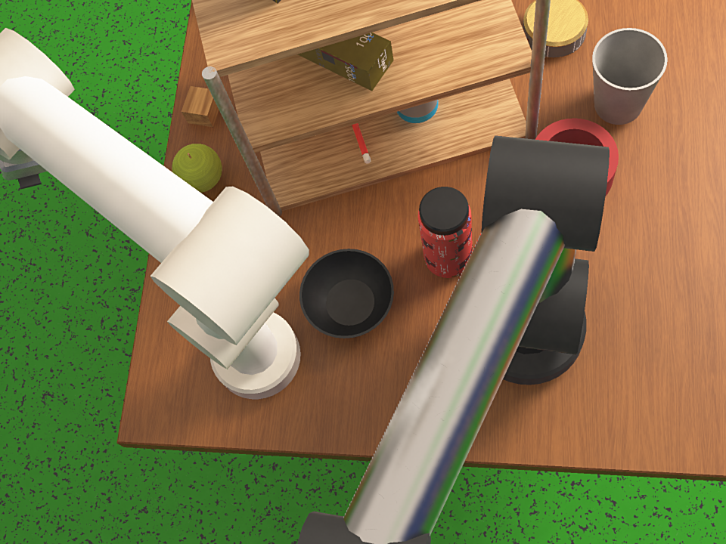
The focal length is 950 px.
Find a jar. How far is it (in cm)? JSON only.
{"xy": [445, 231], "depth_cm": 106.1}
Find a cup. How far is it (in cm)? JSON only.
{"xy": [626, 69], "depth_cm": 123.3}
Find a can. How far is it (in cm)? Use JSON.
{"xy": [560, 27], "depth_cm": 126.6}
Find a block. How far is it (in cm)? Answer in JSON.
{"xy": [200, 107], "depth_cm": 129.2}
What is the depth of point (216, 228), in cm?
68.9
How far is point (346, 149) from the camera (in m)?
1.265
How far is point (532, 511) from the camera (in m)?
1.683
